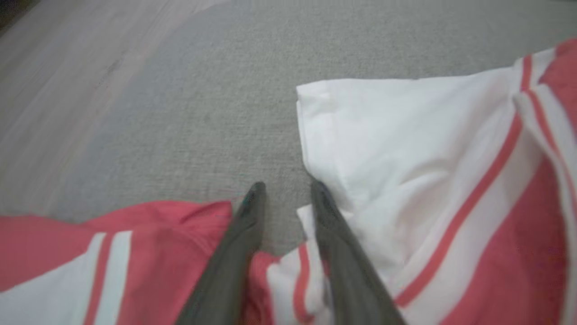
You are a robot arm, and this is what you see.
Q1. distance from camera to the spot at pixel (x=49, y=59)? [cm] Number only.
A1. 83.4

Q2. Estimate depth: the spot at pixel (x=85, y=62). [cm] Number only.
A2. 79.6

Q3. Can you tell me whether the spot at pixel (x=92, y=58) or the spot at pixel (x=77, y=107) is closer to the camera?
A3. spot at pixel (x=77, y=107)

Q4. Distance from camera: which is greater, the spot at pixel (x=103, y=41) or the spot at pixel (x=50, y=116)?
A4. spot at pixel (x=103, y=41)

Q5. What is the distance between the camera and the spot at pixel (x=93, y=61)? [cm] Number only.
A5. 79.5

